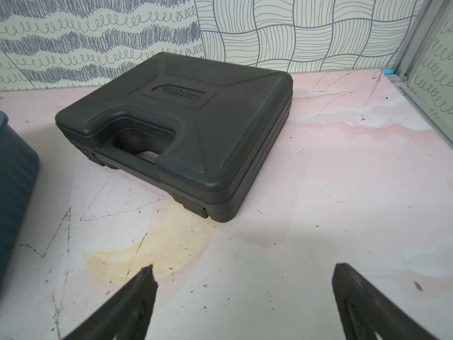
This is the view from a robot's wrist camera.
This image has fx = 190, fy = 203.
Which way is the black hard-shell case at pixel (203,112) from the gripper, left or right? Tell me briefly.
Looks like left.
How far ahead of the fingertips, along the approach axis, is the black hard-shell case? Tell me briefly.
Approx. 0.134 metres.
